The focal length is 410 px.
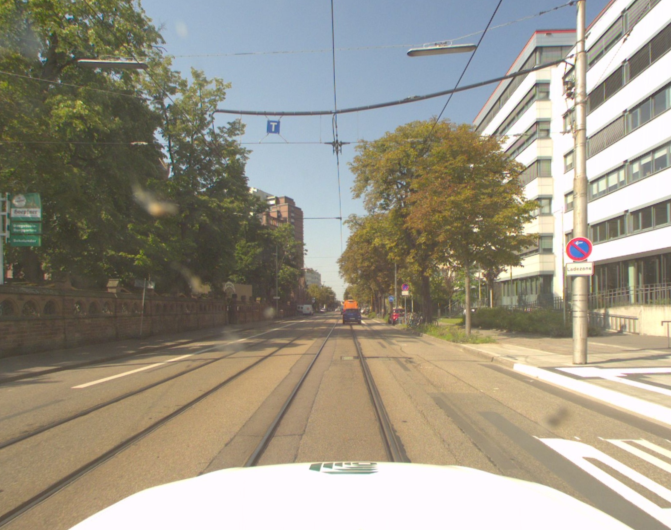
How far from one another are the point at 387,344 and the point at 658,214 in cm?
2030

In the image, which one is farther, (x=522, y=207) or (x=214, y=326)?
(x=214, y=326)

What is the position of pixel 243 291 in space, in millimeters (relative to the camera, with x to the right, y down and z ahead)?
(-11611, 3387, 52147)

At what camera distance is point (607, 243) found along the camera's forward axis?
1088 inches

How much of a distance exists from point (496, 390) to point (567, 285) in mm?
28971

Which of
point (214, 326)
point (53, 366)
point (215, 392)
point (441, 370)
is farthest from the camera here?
point (214, 326)

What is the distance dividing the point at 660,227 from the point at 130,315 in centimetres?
2846

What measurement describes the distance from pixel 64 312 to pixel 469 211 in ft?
53.0

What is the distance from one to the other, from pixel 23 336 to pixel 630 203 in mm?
31335

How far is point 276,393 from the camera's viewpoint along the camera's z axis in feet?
24.3

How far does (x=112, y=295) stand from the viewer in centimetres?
1890

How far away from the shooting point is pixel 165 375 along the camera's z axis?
979 centimetres

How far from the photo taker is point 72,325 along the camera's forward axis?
15746 mm

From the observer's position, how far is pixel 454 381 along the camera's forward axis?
8.62m

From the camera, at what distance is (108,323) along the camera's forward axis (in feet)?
60.2

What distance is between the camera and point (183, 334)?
2507 centimetres

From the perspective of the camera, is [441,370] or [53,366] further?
[53,366]

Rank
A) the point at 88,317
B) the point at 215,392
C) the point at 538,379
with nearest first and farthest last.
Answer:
1. the point at 215,392
2. the point at 538,379
3. the point at 88,317

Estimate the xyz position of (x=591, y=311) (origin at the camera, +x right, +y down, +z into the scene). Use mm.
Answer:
(13799, 2500, 22015)

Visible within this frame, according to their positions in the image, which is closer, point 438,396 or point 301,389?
point 438,396

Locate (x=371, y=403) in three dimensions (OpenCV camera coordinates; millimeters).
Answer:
(575, 2199, 6452)

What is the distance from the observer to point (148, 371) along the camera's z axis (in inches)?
415

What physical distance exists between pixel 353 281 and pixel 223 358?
65.1 metres
